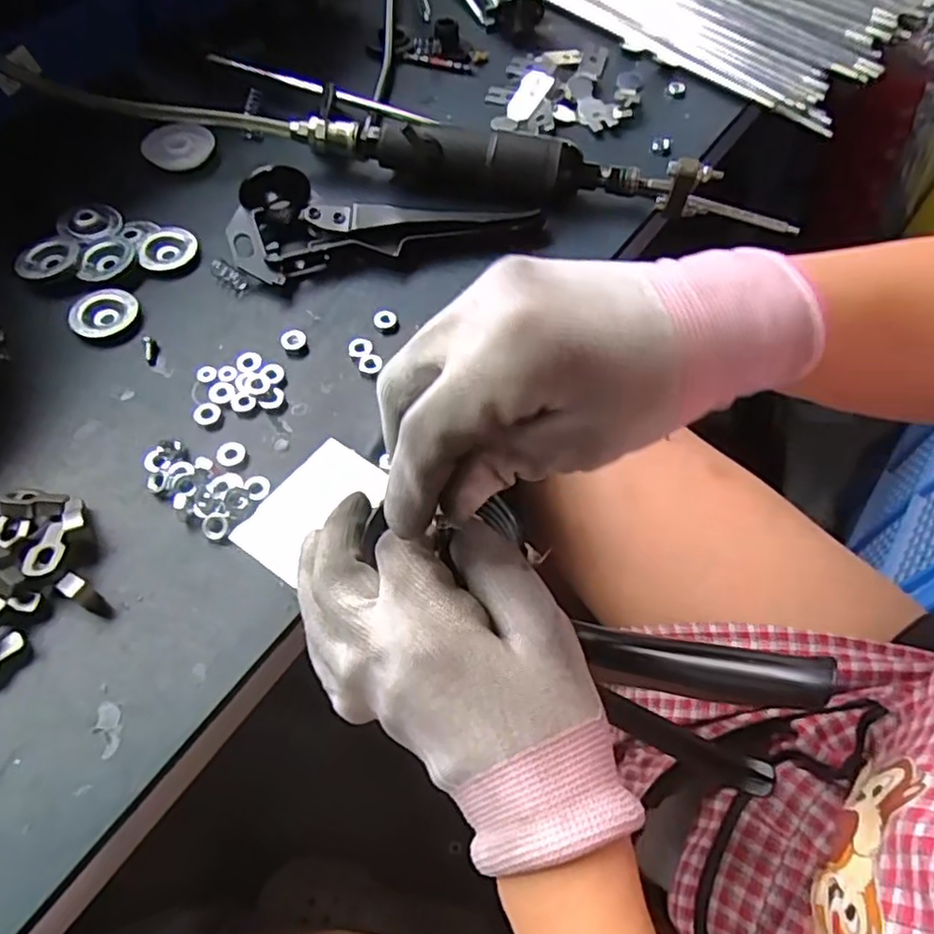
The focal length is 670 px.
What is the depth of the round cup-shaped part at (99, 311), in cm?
40.4
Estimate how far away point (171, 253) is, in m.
0.434
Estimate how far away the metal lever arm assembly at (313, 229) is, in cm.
43.7
